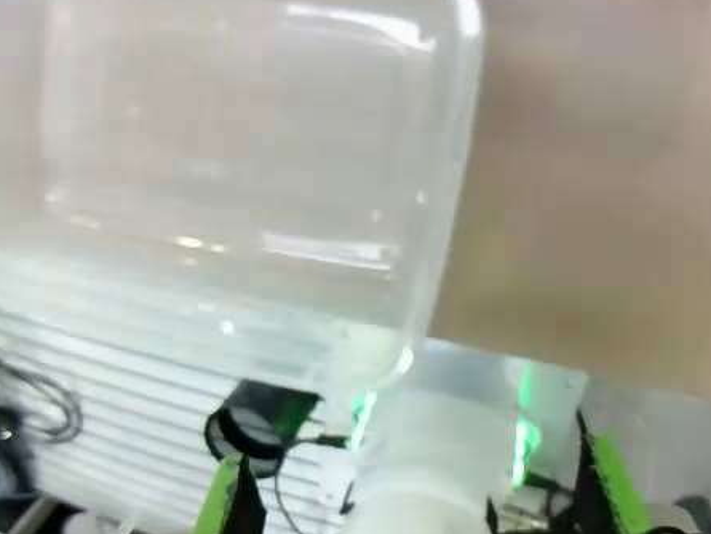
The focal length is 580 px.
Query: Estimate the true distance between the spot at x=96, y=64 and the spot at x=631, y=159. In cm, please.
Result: Estimated: 34.4 centimeters.
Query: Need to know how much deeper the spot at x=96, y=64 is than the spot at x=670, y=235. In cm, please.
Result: The spot at x=96, y=64 is 5.5 centimeters farther back.
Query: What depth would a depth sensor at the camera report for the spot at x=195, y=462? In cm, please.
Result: Around 66.4 centimeters.
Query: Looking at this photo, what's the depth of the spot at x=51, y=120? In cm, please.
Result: Estimated at 38.1 centimeters.
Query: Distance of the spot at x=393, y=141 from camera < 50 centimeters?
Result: yep
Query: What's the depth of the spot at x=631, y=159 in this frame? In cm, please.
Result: The depth is 29.5 centimeters.
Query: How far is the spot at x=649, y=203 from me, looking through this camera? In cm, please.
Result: Approximately 30.0 centimeters.
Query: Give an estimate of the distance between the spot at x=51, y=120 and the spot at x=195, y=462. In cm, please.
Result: About 44.6 centimeters apart.
